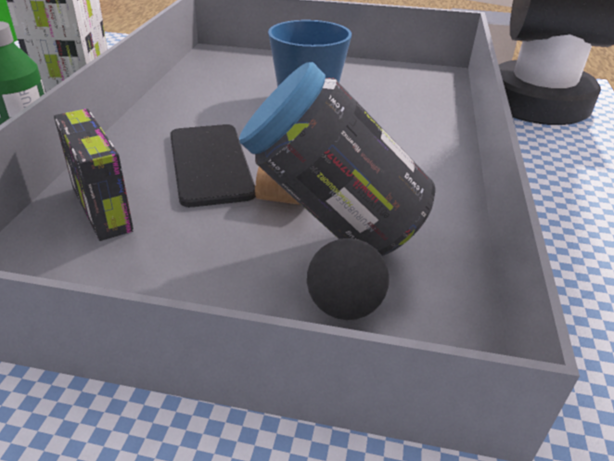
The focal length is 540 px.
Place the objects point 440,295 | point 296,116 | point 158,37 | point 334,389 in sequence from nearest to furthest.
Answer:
point 334,389
point 296,116
point 440,295
point 158,37

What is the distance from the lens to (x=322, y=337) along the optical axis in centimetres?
26.3

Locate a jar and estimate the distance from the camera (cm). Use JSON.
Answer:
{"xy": [338, 161], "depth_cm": 35.5}

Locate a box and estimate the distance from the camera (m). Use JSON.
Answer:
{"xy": [95, 173], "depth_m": 0.392}

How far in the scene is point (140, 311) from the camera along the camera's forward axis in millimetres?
277

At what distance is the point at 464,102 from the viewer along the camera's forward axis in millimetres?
668

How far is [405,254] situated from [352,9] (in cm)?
44.8

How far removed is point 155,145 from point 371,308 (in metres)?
0.318

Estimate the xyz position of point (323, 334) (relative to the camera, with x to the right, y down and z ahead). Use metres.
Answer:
(0.008, 0.050, 0.262)

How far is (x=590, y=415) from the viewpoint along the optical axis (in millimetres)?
320

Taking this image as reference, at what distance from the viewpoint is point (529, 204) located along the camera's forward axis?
36.0 cm

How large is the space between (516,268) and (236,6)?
58.1cm

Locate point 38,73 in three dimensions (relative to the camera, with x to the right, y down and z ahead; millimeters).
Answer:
(-247, -144, 496)

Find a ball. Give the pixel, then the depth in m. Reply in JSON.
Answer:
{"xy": [348, 278], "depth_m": 0.334}

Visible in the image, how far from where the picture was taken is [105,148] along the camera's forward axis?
1.309 feet

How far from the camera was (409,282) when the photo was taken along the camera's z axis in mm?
402

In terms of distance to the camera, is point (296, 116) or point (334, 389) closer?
point (334, 389)

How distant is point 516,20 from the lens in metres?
0.624

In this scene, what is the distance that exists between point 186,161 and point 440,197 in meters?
0.237

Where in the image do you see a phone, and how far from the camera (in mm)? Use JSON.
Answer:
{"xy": [211, 166], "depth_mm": 509}

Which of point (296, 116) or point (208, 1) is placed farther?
point (208, 1)
